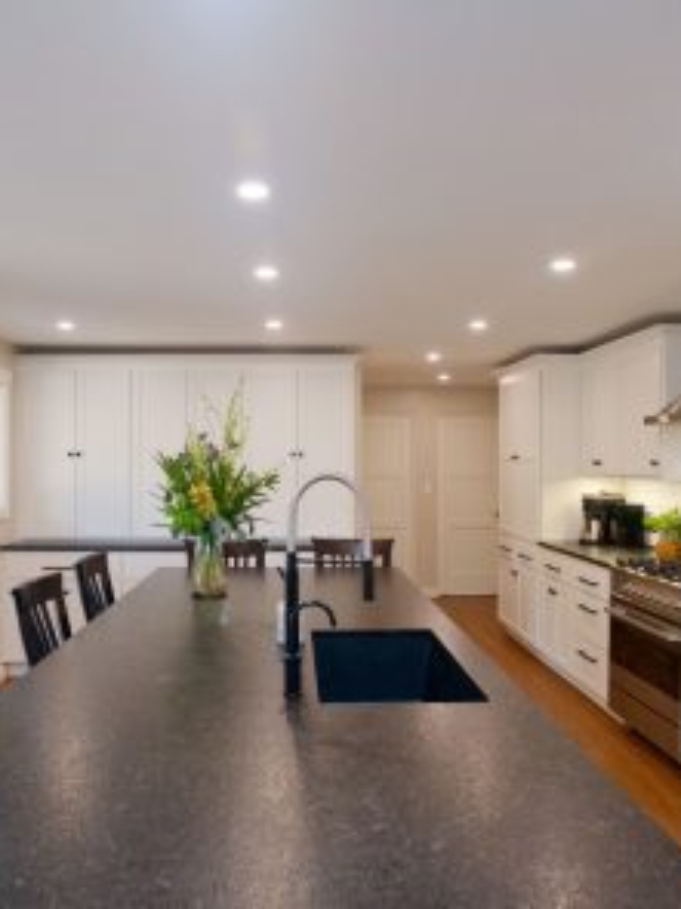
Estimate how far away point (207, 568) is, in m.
2.797
